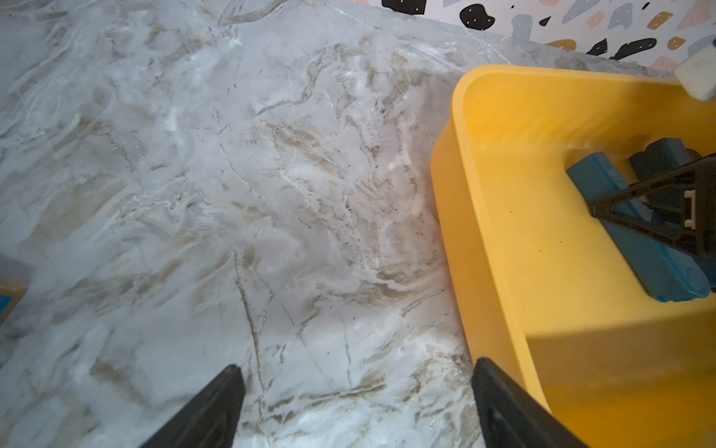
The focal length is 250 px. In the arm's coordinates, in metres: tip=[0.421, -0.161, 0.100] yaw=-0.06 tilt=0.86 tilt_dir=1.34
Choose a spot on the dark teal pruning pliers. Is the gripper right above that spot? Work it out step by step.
Dark teal pruning pliers: pixel (639, 248)
Going straight down, the gripper lands at: (330, 358)
Gap right in the picture ≈ 0.268 m
Gap up in the picture ≈ 0.080 m
Picture right, in the arm's axes = (cos(yaw), sin(yaw)) = (cos(-0.06), sin(-0.06)) = (0.998, -0.060)
Picture up, in the arm's axes = (-sin(yaw), cos(yaw)) = (0.060, 0.998)
Move = gap right × picture right + gap up × picture up = 0.268 × (0.998, -0.060) + 0.080 × (0.060, 0.998) = (0.272, 0.064) m
Target = tip + move = (0.421, -0.161) + (0.272, 0.064) = (0.693, -0.097) m
Distance to move = √(0.272² + 0.064²) = 0.279 m
Lined up (within 0.02 m)? 0.279 ≥ 0.02, so no
